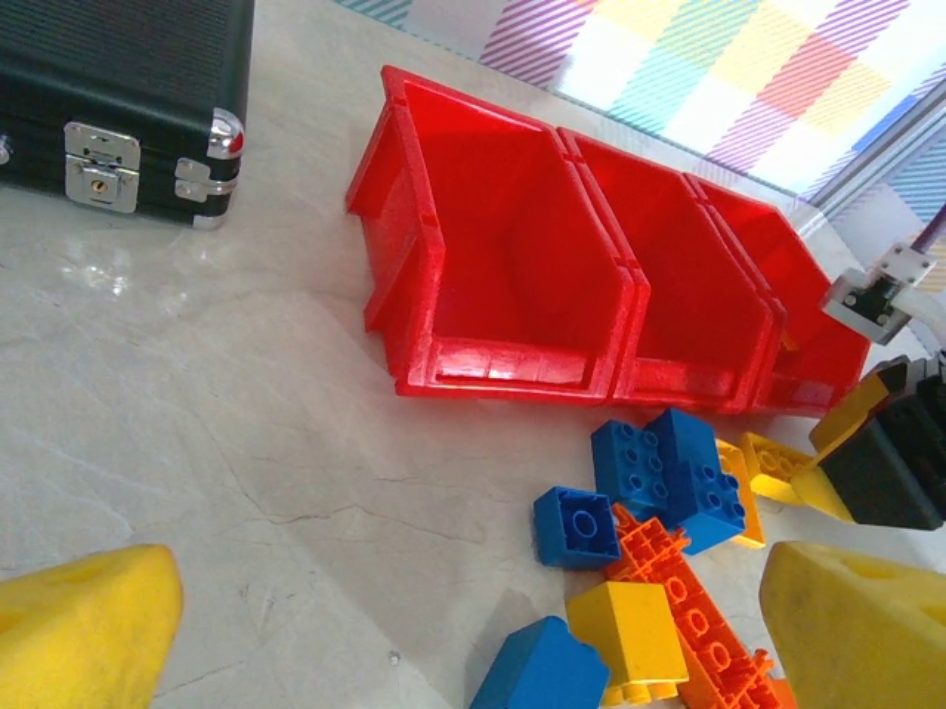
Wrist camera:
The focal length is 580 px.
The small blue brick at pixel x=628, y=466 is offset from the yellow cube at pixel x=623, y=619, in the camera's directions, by 23 millimetres to the right, 49 millimetres up and 73 millimetres forward.
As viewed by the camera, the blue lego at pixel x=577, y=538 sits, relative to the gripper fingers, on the right.
